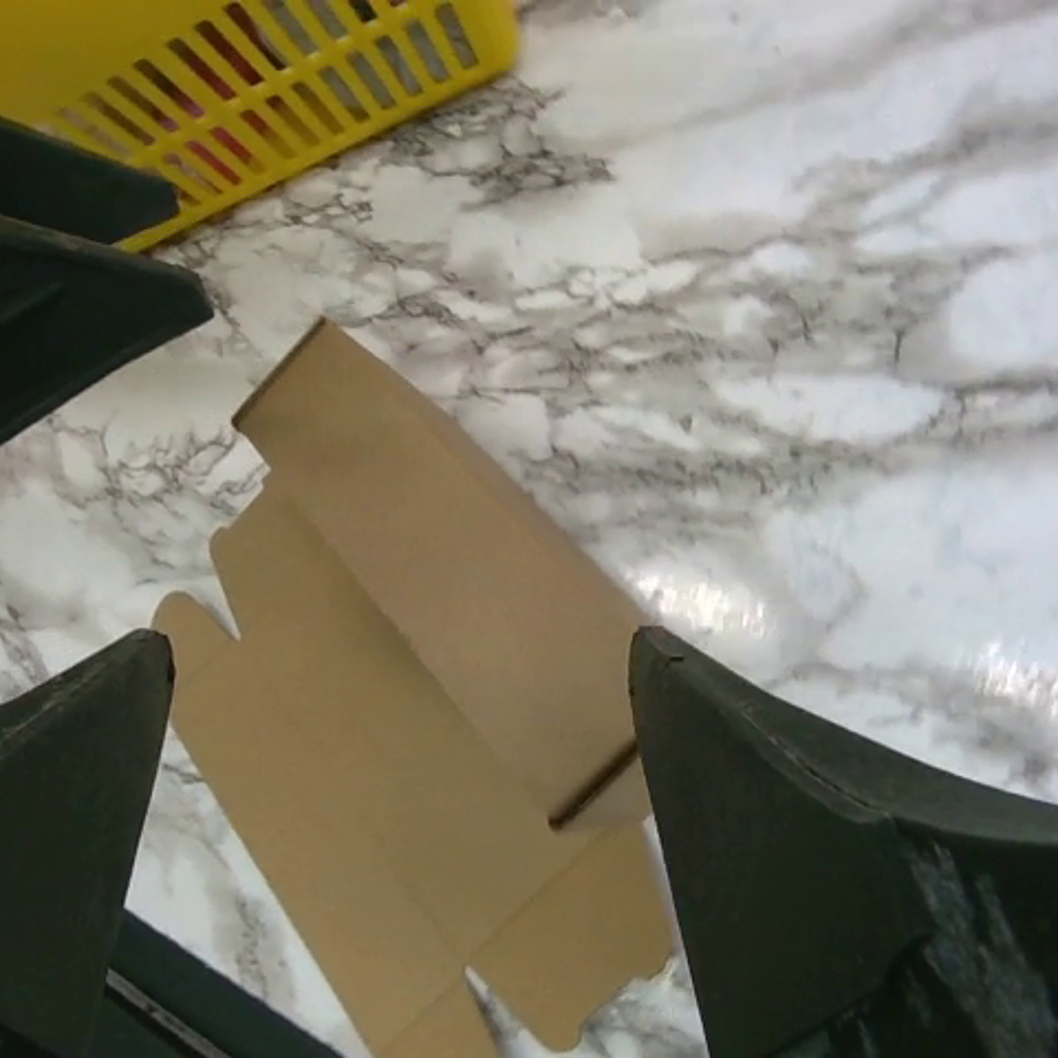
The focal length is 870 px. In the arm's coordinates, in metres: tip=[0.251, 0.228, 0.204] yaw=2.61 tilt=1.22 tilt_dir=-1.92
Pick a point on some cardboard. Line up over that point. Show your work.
Cardboard: pixel (413, 710)
Going straight down, the gripper lands at: (558, 699)
Error right in the picture ≈ -0.096 m
Error up in the picture ≈ 0.012 m
Picture right, in the arm's axes = (cos(yaw), sin(yaw)) = (cos(2.61), sin(2.61)) = (-0.862, 0.507)
Picture up, in the arm's axes = (-sin(yaw), cos(yaw)) = (-0.507, -0.862)
Move = error right × picture right + error up × picture up = -0.096 × (-0.862, 0.507) + 0.012 × (-0.507, -0.862) = (0.077, -0.059) m
New position = tip + move = (0.251, 0.228) + (0.077, -0.059) = (0.328, 0.169) m
Distance to move = √(0.077² + (-0.059)²) = 0.097 m
Lined up before moving (within 0.02 m)? 0.097 ≥ 0.02, so no
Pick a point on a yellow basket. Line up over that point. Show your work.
Yellow basket: pixel (221, 98)
Going straight down, the gripper lands at: (558, 699)
Error right in the picture ≈ -0.147 m
Error up in the picture ≈ 0.276 m
Picture right, in the arm's axes = (cos(yaw), sin(yaw)) = (cos(2.61), sin(2.61)) = (-0.862, 0.507)
Picture up, in the arm's axes = (-sin(yaw), cos(yaw)) = (-0.507, -0.862)
Move = error right × picture right + error up × picture up = -0.147 × (-0.862, 0.507) + 0.276 × (-0.507, -0.862) = (-0.013, -0.312) m
New position = tip + move = (0.251, 0.228) + (-0.013, -0.312) = (0.238, -0.084) m
Distance to move = √((-0.013)² + (-0.312)²) = 0.312 m
Lined up before moving (within 0.02 m)? 0.312 ≥ 0.02, so no
